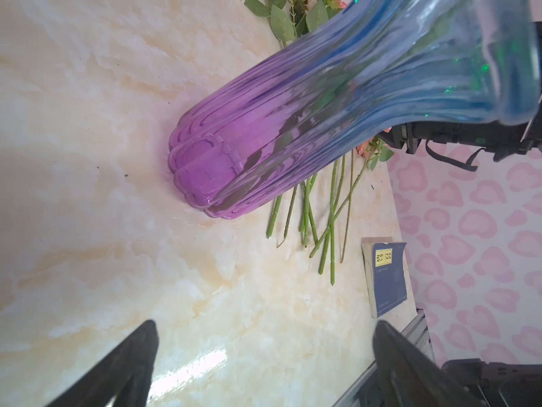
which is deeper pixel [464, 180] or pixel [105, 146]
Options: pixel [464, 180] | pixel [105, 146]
pixel [464, 180]
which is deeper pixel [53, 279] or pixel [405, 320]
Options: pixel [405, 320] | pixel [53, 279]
pixel [405, 320]
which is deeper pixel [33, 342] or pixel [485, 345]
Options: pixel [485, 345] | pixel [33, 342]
pixel [485, 345]
